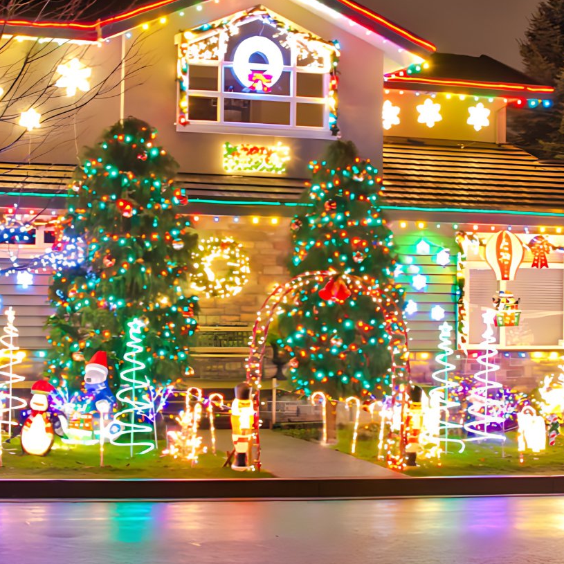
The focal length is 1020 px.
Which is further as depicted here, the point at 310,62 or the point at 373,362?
the point at 310,62

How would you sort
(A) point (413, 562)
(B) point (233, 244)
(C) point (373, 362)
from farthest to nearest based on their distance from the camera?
(B) point (233, 244), (C) point (373, 362), (A) point (413, 562)

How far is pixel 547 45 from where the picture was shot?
38262mm

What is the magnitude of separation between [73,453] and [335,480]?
12.4ft

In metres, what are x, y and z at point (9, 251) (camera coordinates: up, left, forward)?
(0.53, 4.79, 17.82)

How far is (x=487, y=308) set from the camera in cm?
2003

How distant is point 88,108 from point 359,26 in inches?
211

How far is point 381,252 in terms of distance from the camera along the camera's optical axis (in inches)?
652

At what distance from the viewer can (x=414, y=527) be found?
10335 mm

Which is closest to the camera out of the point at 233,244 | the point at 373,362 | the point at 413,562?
the point at 413,562

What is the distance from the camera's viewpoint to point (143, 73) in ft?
60.6

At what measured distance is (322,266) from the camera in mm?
16436

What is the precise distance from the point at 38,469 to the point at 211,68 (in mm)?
10883

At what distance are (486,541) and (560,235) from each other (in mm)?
11816

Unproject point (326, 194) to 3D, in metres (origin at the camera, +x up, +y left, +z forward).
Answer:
(1.42, -0.73, 16.62)

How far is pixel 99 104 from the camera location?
18495 mm

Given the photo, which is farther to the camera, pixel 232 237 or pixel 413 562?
pixel 232 237

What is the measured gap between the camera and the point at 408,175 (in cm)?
1997

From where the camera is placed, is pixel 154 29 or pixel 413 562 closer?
pixel 413 562

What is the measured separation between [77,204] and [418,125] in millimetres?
9697

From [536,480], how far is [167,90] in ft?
31.9

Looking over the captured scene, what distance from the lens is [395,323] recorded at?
14342 millimetres

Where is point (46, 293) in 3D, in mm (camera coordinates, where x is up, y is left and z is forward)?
(-208, 4146, 17845)
